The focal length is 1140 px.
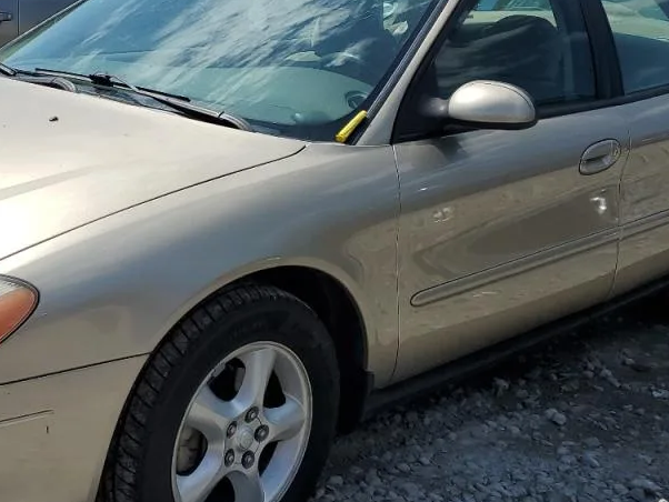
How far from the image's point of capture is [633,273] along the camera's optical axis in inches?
170

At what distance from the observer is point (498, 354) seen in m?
3.75

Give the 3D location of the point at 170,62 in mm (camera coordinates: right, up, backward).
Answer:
(-496, 570, -3422)

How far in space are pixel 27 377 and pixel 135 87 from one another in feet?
4.14

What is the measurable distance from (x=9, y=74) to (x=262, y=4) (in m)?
0.86

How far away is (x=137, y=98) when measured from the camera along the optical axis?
326 cm

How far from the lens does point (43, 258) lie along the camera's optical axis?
2370 mm

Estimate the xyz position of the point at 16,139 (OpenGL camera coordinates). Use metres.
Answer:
(-0.83, 0.29, -2.92)

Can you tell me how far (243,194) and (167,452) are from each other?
648 millimetres

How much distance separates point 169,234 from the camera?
2.57 m

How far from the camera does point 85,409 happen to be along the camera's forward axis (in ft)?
7.89

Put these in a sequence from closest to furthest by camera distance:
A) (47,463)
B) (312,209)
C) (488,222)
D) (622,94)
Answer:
(47,463)
(312,209)
(488,222)
(622,94)

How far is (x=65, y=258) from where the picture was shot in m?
2.39

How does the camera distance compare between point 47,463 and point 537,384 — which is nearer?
point 47,463

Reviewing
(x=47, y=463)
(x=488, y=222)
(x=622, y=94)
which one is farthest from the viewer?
(x=622, y=94)

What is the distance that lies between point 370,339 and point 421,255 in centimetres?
28

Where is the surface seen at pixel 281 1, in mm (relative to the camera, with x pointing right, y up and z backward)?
(-165, 774, -3546)

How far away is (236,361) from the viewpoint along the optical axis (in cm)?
280

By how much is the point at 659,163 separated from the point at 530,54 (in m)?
0.75

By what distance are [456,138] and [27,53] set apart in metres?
1.49

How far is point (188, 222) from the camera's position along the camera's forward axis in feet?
8.61

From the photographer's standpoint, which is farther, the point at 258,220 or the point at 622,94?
the point at 622,94
